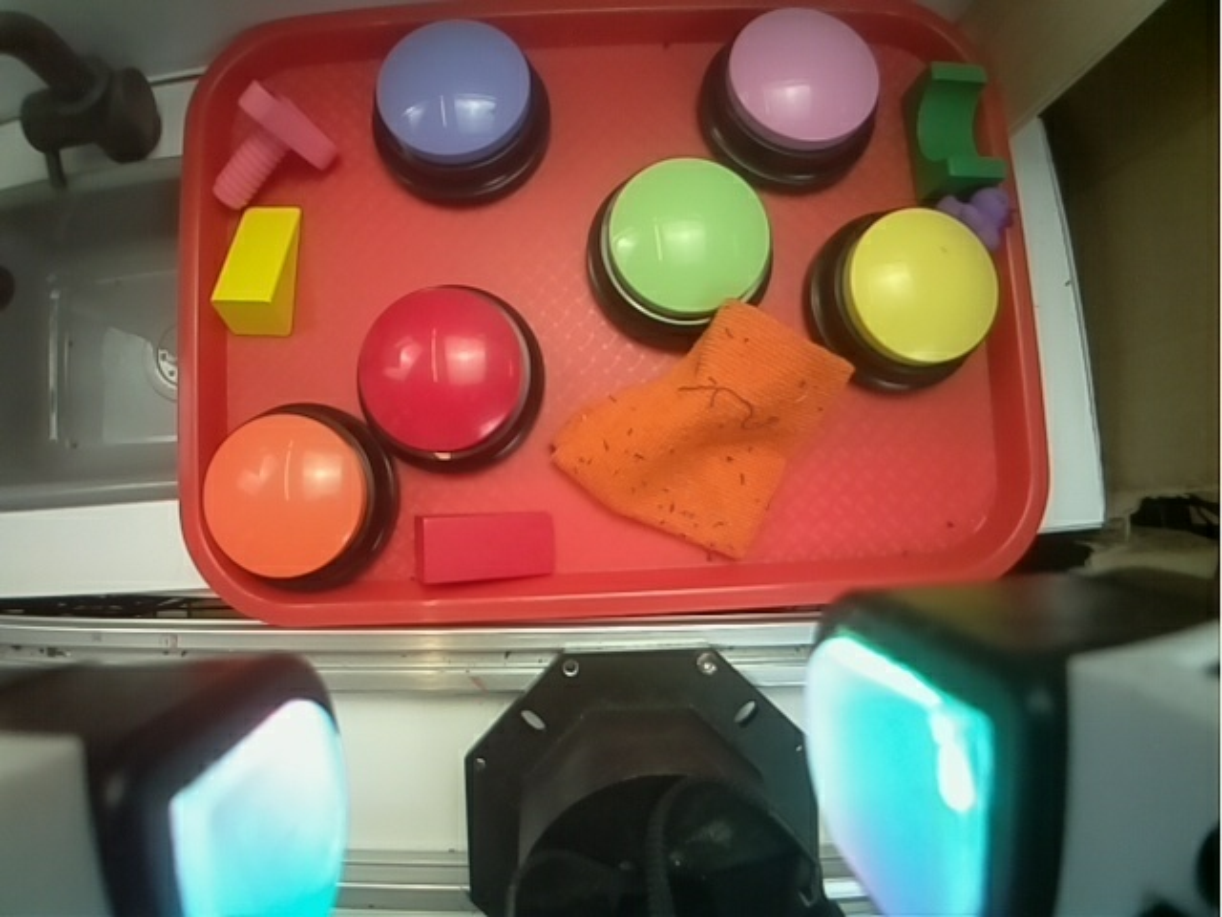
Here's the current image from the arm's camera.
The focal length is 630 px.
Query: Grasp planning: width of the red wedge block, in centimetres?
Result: The estimated width of the red wedge block is 3.1 centimetres.
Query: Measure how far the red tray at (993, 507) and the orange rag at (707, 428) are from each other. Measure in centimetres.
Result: The distance separating the red tray and the orange rag is roughly 15.5 centimetres.
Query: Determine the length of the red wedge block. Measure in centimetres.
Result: The estimated length of the red wedge block is 6.2 centimetres.
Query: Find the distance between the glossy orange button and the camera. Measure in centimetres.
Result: From the lens, the glossy orange button is about 26.9 centimetres away.
